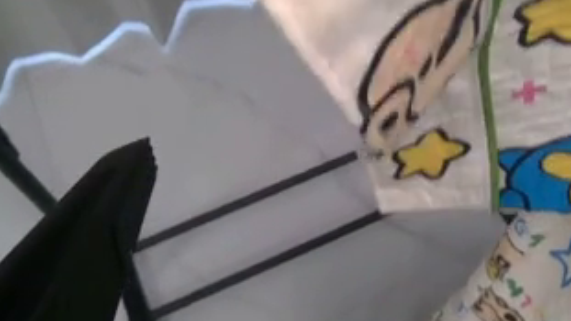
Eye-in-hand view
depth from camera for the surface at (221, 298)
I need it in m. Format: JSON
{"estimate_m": 1.081}

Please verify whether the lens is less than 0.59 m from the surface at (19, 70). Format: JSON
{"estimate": false}

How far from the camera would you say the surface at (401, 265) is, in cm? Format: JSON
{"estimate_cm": 108.9}

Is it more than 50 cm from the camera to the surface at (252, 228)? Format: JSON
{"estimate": true}

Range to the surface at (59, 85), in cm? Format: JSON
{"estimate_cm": 137.7}

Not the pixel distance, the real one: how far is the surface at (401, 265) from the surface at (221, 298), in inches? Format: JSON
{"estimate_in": 13.1}

